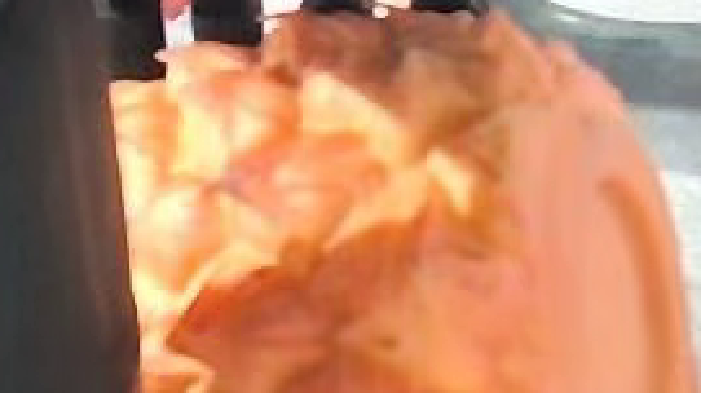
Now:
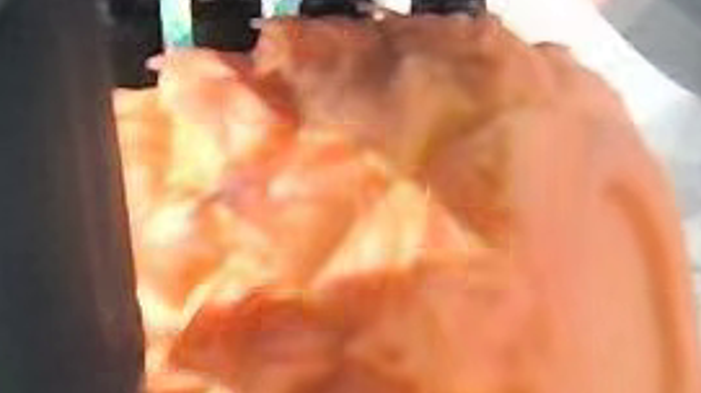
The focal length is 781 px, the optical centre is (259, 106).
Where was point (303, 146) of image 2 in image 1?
moved
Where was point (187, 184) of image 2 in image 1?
moved
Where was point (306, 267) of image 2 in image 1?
moved
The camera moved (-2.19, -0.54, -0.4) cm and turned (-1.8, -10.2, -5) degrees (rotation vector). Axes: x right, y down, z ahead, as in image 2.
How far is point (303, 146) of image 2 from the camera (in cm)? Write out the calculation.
In image 1: it moved, so can't triangulate
Depth ≈ 10.4 cm
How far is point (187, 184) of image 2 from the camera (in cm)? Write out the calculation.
In image 1: it moved, so can't triangulate
Depth ≈ 10.7 cm
